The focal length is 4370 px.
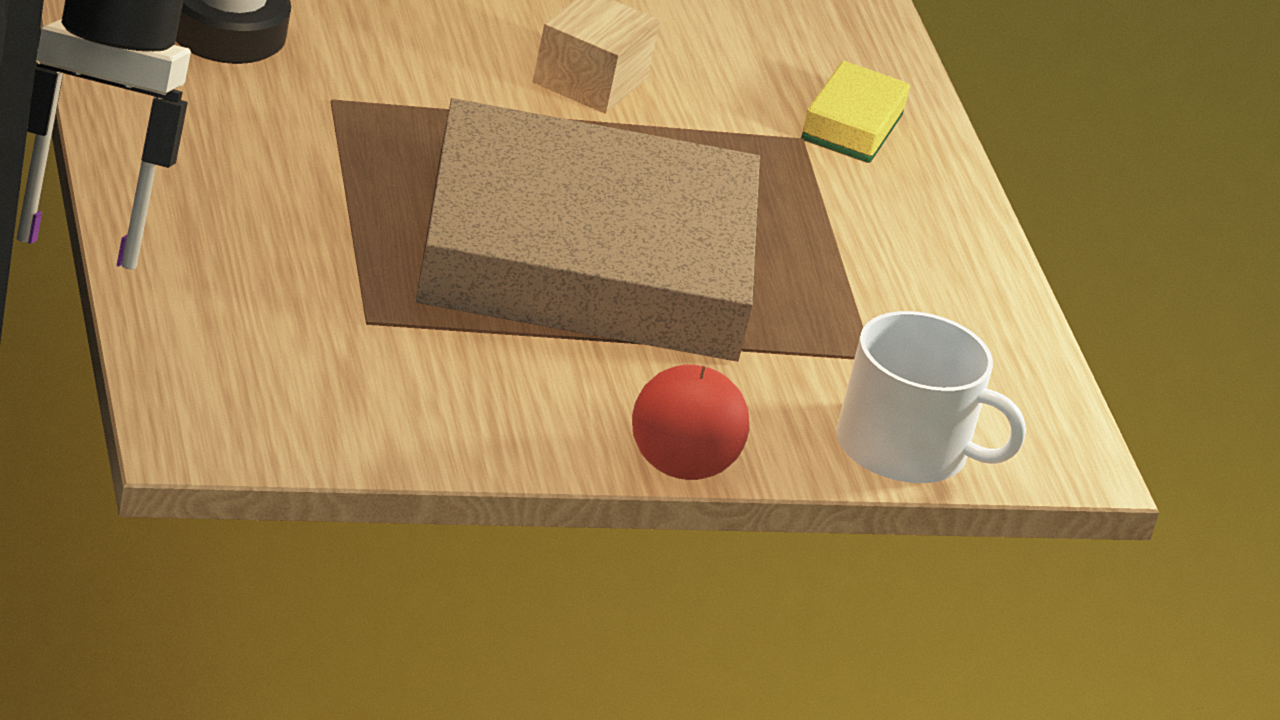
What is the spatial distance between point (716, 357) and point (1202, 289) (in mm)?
1472

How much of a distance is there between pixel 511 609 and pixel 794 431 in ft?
2.732

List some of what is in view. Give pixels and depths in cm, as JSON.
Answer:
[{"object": "block", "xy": [596, 52], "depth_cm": 324.2}, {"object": "sponge", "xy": [855, 111], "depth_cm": 327.9}]

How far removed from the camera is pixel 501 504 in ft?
9.356

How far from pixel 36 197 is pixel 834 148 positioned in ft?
2.431

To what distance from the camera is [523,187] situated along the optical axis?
3060mm

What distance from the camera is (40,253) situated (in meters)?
4.064

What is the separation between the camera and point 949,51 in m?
4.699

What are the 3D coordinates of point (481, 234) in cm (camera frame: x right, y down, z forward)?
(-10.9, -8.6, 300.1)

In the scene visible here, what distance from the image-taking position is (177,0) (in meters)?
2.714

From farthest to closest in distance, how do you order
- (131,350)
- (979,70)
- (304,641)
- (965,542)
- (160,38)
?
(979,70) > (965,542) > (304,641) > (131,350) > (160,38)

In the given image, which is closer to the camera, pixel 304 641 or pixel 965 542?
pixel 304 641

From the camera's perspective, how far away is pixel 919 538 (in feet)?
12.969

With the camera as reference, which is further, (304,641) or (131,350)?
(304,641)

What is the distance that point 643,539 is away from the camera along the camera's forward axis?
3.874 metres

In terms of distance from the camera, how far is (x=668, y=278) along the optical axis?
2999 millimetres

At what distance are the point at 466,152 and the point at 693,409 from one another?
33.2cm

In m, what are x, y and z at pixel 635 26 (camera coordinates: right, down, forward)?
(-0.003, -0.250, 3.273)
